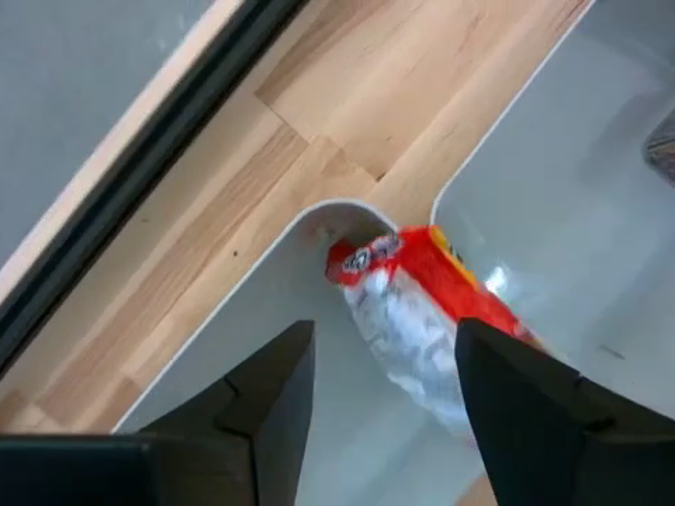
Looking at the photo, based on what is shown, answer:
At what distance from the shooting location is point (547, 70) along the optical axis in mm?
244

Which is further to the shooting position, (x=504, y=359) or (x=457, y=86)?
(x=457, y=86)

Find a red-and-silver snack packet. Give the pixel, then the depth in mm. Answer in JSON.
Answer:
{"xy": [415, 302], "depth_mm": 135}

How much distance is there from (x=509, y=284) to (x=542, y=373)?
189 millimetres

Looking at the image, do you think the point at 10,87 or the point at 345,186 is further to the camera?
the point at 10,87

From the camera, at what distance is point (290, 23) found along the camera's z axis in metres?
0.256

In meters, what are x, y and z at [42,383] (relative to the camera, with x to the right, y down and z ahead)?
(-0.181, 0.080, 0.280)

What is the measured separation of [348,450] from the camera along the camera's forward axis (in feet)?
0.877

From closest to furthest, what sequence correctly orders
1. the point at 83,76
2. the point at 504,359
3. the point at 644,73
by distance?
the point at 504,359
the point at 644,73
the point at 83,76

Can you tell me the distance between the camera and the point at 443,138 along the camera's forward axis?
254 mm

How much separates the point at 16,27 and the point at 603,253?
1464 mm

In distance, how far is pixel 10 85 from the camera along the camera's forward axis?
1184mm

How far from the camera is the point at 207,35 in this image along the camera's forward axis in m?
0.245

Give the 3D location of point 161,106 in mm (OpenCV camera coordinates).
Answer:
(-95, -79, 247)

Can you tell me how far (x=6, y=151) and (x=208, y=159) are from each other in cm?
124.1

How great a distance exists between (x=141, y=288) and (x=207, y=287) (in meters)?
0.040

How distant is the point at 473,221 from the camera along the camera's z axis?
25.3 cm

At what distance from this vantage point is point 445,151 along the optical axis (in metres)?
0.254
